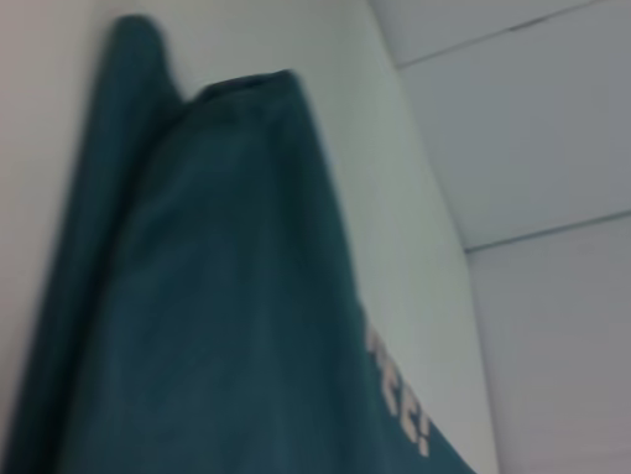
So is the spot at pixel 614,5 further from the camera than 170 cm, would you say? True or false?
false
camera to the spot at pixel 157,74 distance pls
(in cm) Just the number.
28.7
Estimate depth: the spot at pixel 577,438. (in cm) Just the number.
98.0
